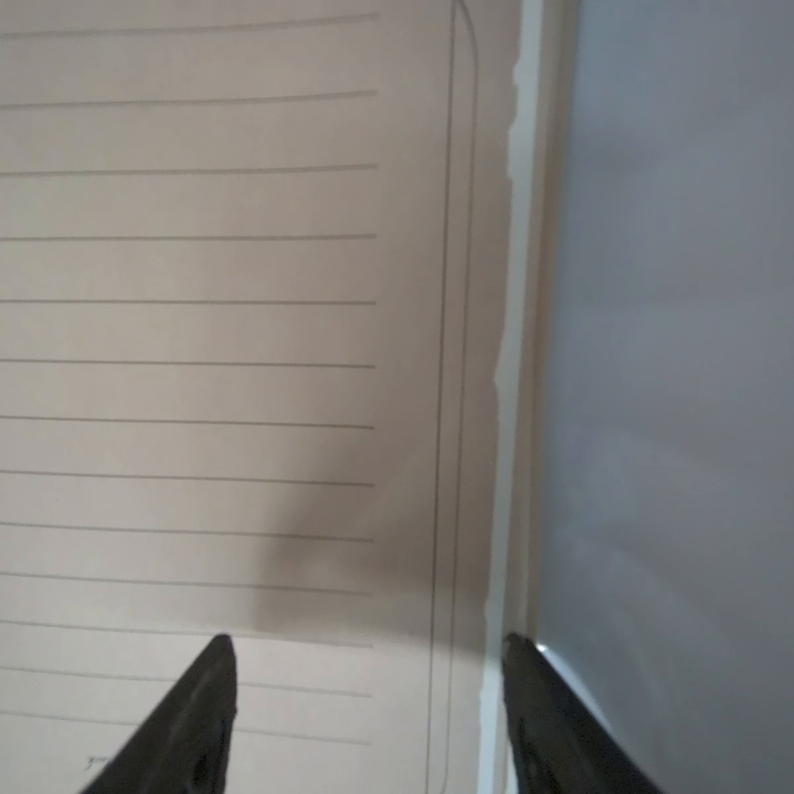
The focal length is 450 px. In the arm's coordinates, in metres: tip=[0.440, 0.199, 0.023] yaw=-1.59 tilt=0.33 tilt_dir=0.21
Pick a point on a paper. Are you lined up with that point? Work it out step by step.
Paper: pixel (90, 275)
Going straight down, the gripper lands at: (371, 640)
Error right in the image ≈ -0.058 m
Error up in the image ≈ 0.074 m
Image right, in the arm's axes = (cos(yaw), sin(yaw)) = (cos(-1.59), sin(-1.59)) = (-0.019, -1.000)
Image up, in the arm's axes = (-sin(yaw), cos(yaw)) = (1.000, -0.019)
Move = error right × image right + error up × image up = -0.058 × (-0.019, -1.000) + 0.074 × (1.000, -0.019) = (0.075, 0.057) m
Goal = tip + move = (0.440, 0.199) + (0.075, 0.057) = (0.515, 0.256) m
Length of the move = √(0.075² + 0.057²) = 0.094 m
Lined up (within 0.02 m)? 0.094 ≥ 0.02, so no
